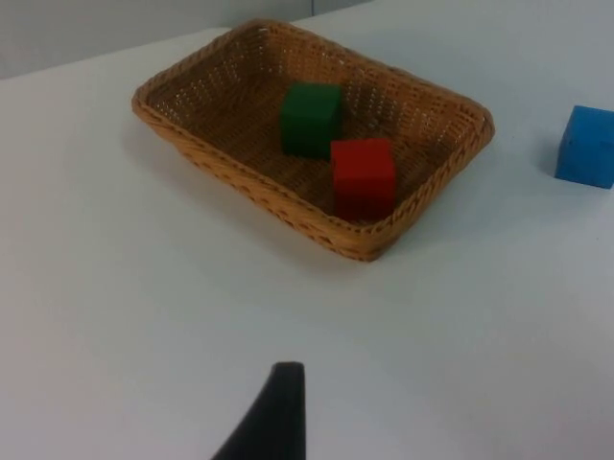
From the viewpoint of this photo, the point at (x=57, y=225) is 53.1 centimeters away.
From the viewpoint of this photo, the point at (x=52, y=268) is 49.9 centimeters away.
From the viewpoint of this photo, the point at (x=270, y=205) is 51.6 centimeters away.
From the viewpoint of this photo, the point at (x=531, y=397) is 41.4 centimeters away.
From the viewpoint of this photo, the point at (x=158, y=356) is 44.3 centimeters away.
